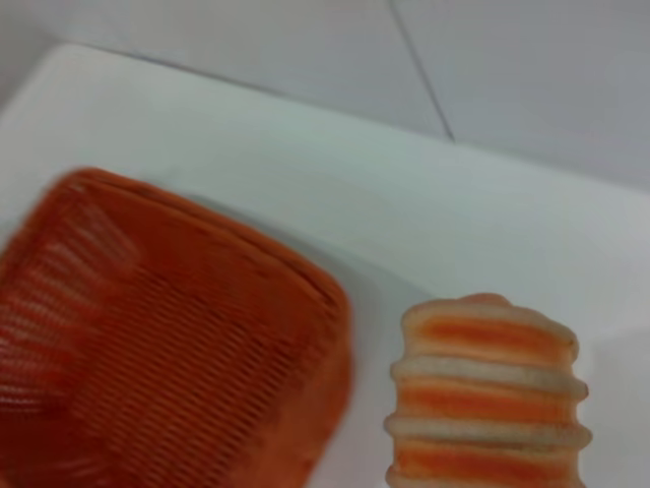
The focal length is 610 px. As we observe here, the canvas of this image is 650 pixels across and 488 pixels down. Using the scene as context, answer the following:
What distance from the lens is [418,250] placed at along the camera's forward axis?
43.2cm

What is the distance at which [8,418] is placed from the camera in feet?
1.47

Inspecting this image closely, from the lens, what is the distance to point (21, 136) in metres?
0.73

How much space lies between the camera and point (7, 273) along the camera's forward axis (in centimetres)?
45.4

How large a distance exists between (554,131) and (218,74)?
0.32 meters

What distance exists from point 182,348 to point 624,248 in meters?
0.31

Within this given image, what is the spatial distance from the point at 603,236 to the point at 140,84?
1.642 ft

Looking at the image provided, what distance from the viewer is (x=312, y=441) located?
374mm

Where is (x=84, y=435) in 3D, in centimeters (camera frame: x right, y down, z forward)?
(-18.1, 14.0, 45.6)

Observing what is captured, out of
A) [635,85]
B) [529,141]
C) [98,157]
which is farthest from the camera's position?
[98,157]

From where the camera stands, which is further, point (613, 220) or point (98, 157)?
point (98, 157)

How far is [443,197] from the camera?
17.05 inches

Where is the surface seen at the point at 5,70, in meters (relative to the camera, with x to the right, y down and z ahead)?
(-0.428, -0.229, 0.814)

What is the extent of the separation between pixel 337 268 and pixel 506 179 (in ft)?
0.44

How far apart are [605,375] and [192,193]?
0.35 meters

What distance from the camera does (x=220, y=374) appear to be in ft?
1.45

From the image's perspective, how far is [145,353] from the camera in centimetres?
47.5

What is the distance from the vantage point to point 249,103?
22.19 inches

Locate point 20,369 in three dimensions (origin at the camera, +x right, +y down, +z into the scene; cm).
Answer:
(-23.4, 9.4, 46.8)

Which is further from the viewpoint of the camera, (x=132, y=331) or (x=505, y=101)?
(x=132, y=331)

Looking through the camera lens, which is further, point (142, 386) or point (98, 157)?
point (98, 157)

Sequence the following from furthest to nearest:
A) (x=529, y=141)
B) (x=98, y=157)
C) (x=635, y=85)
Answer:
(x=98, y=157) → (x=529, y=141) → (x=635, y=85)

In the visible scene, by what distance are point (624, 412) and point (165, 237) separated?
0.32m
